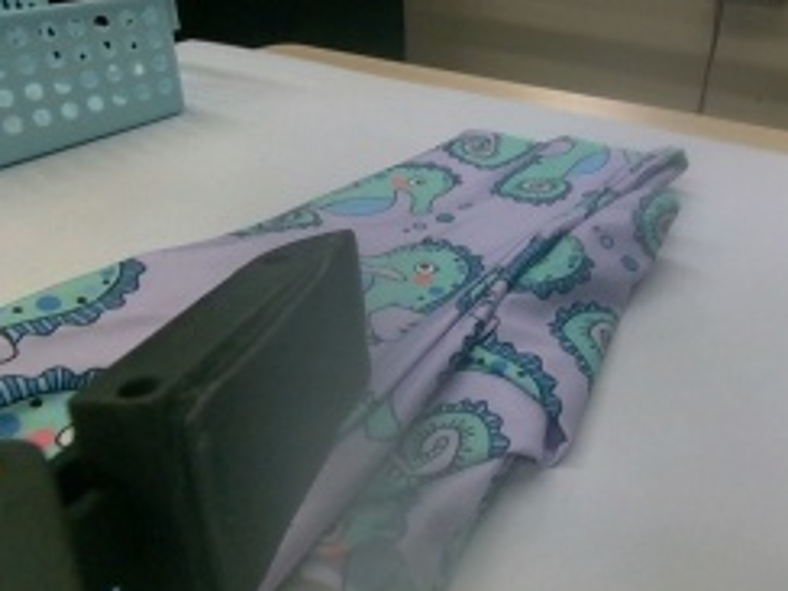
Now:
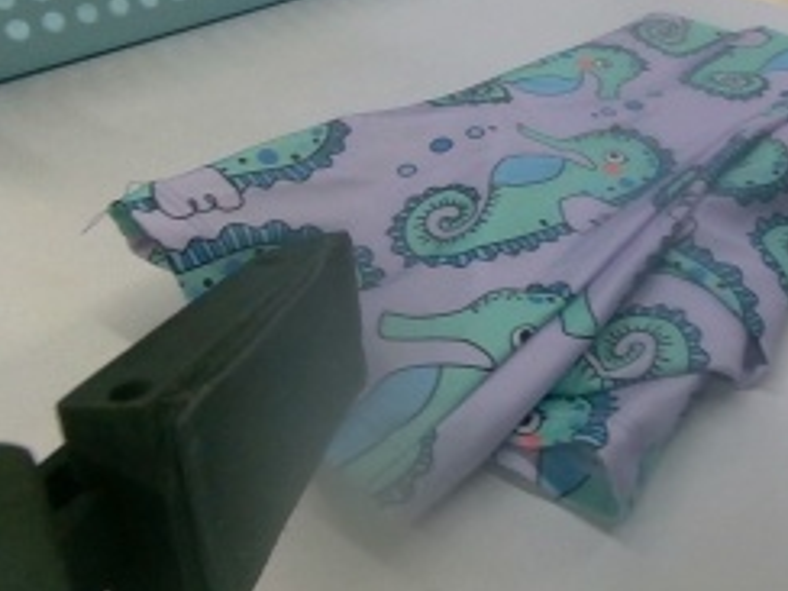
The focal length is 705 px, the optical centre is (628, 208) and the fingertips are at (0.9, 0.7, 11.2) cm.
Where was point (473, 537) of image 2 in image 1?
out of view
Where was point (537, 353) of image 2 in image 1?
[340, 461]
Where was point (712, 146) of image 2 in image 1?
[515, 248]
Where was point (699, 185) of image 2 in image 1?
[499, 285]
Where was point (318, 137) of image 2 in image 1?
[108, 278]
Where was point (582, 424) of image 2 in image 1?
[385, 522]
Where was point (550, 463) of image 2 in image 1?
[355, 567]
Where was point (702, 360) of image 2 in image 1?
[502, 445]
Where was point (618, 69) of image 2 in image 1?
[431, 185]
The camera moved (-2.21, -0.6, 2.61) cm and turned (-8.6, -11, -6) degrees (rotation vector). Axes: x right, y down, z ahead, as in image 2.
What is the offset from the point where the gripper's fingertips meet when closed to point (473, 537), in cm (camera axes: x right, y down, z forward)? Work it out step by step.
Match in image 1: out of view, so can't triangulate
Depth: about 16.8 cm
Right of the camera = (x - centre x) * depth / focal length = (473 - 628) * 16.8 / 705 = -3.7 cm
Down from the camera = (y - centre y) * depth / focal length = (537 - 208) * 16.8 / 705 = 7.8 cm
Offset = (right, down, depth) - fingertips = (-3.7, 7.8, 16.8) - (0.9, 0.7, 11.2) = (-4.6, 7.1, 5.6) cm
Would closing now pinch that exact spot? no
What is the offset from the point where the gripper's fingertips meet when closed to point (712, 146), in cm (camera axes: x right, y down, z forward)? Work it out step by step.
Match in image 1: (515, 248)
Lens distortion: small
Without the rotation = (515, 248) rotated by (8.6, 11, 6) degrees = (653, 137)
Shift in x = 653 - 712 = -59 px
Pixels from centre = 653 - 628 = 25 px
Depth = (focal length * move right - pixels from centre * move ahead) / shift = (705 * (-2.21) - 25 * 2.61) / (-59) = (-1558.05 - 65.25) / (-59) = -1623.3 / (-59) = 27.5 cm
Right of the camera = (x - centre x) * depth / focal length = (712 - 628) * 27.5 / 705 = 3.3 cm
Down from the camera = (y - centre y) * depth / focal length = (146 - 208) * 27.5 / 705 = -2.4 cm
Offset = (right, down, depth) - fingertips = (3.3, -2.4, 27.5) - (0.9, 0.7, 11.2) = (2.4, -3.1, 16.3) cm
Would closing now pinch that exact spot? no
